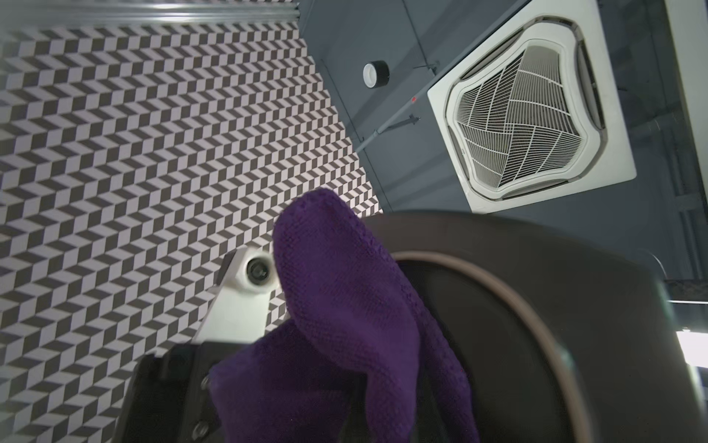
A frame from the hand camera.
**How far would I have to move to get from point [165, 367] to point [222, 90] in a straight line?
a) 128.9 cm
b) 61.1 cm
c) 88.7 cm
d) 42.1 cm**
b) 61.1 cm

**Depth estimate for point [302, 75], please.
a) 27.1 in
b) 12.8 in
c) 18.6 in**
a) 27.1 in

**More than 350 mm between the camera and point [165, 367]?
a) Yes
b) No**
b) No

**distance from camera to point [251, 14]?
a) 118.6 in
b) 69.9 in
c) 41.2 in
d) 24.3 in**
d) 24.3 in

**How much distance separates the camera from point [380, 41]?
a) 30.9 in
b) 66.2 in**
b) 66.2 in

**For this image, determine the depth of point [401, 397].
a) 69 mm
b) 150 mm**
a) 69 mm

